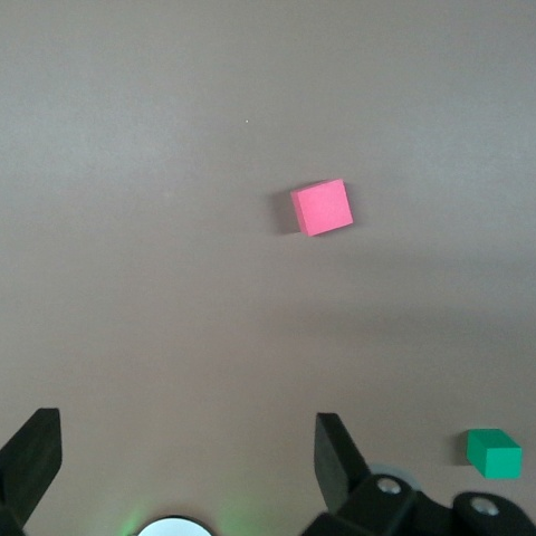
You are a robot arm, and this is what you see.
Please find the distance between the red cube and the gripper's fingertips. Report lengths in cm. Roughly is fine.
Answer:
44
